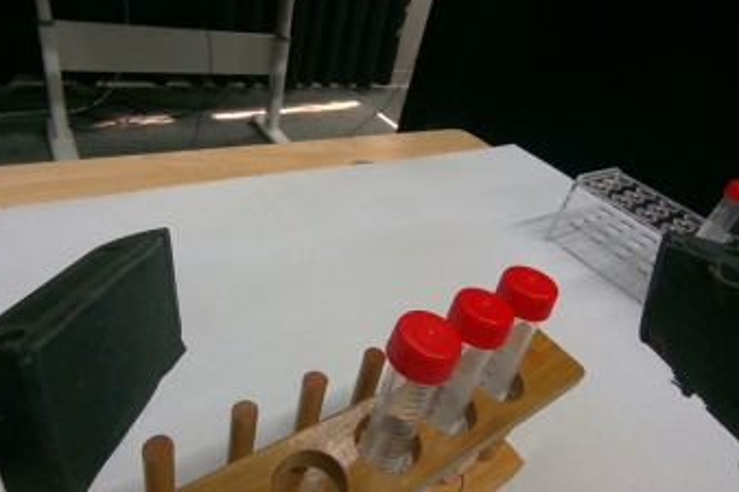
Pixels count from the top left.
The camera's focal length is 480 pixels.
### Estimate the width of the red cap at pixel (528, 289): is it below 0.008 m?
A) No
B) Yes
A) No

### What camera-frame translation would place the red-capped graduated tube at pixel (425, 344) exactly where the red cap at pixel (528, 289) is (left/right, up/down, forward/back)?
A) left: 0.041 m, up: 0.011 m, forward: 0.034 m
B) right: 0.041 m, up: 0.011 m, forward: 0.034 m
B) right: 0.041 m, up: 0.011 m, forward: 0.034 m

